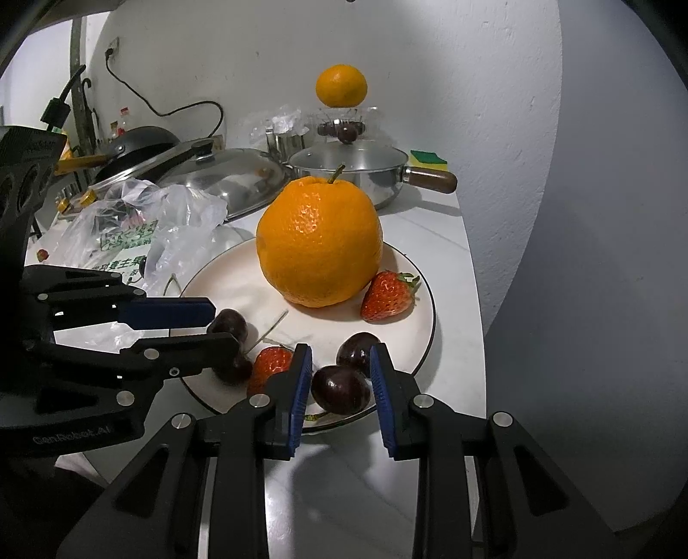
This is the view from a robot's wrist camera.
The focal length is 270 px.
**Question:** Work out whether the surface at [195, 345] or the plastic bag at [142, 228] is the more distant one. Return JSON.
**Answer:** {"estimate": "plastic bag at [142, 228]"}

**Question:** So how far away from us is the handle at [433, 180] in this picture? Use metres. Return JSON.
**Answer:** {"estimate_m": 0.302}

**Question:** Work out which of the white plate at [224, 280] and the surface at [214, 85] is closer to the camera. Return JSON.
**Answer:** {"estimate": "white plate at [224, 280]"}

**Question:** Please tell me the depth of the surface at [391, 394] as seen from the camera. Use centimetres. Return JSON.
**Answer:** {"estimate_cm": 8.5}

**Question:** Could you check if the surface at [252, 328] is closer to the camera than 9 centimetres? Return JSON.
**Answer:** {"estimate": false}

